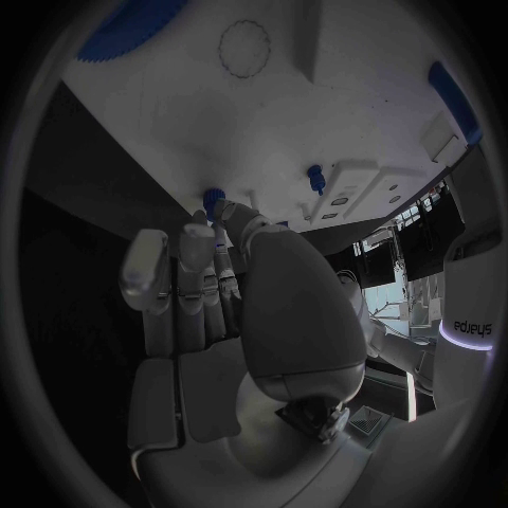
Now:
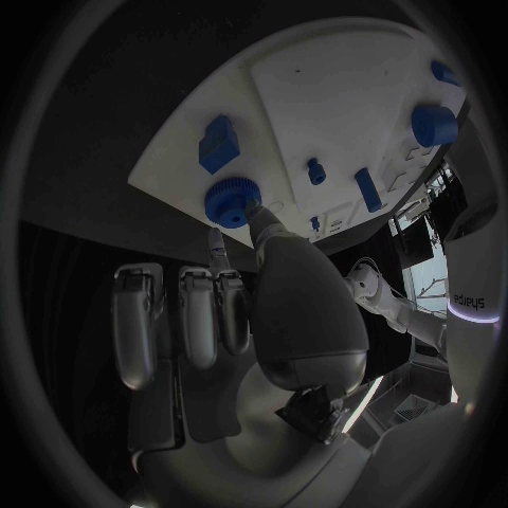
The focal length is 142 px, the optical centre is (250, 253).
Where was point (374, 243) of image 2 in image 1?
[336, 260]
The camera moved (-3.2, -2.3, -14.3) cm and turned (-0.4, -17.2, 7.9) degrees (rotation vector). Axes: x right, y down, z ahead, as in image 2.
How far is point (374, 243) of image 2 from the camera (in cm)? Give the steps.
In image 1: (336, 260)
Lens distortion: too large to triangulate
Estimated depth ≈ 121.1 cm
